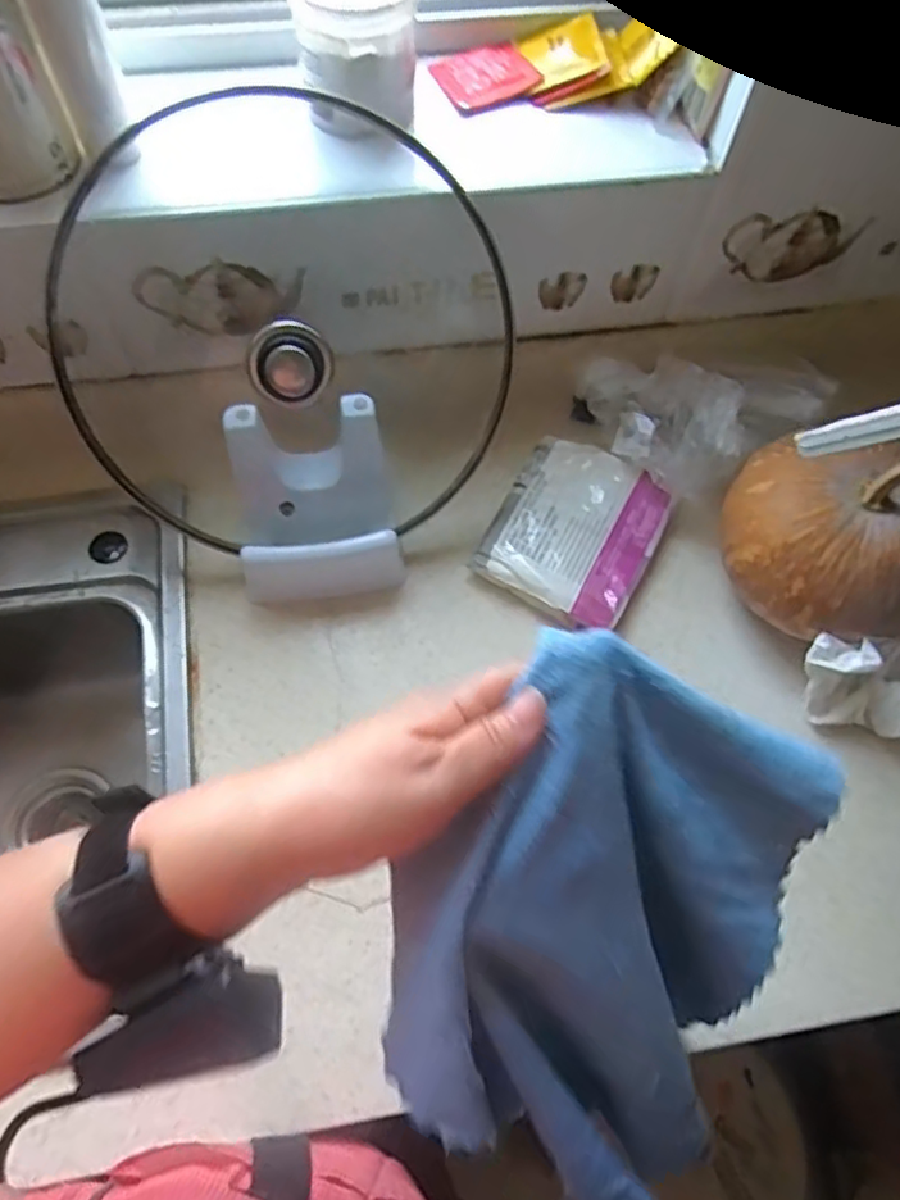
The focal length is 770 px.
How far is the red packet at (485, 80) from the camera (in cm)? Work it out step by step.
Opposite edges: (442, 91), (530, 62)
Actual size ≈ 6.9 cm
Size in the image = √((530 - 442)² + (91 - 62)²) = 93 px
Depth = focal length · actual size / size in the image = 770 · 6.9 / 93 = 57.1 cm
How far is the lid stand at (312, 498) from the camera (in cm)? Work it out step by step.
Opposite edges: (346, 394), (371, 593)
Actual size ≈ 15.7 cm
Size in the image = √((371 - 346)² + (593 - 394)²) = 201 px
Depth = focal length · actual size / size in the image = 770 · 15.7 / 201 = 60.1 cm
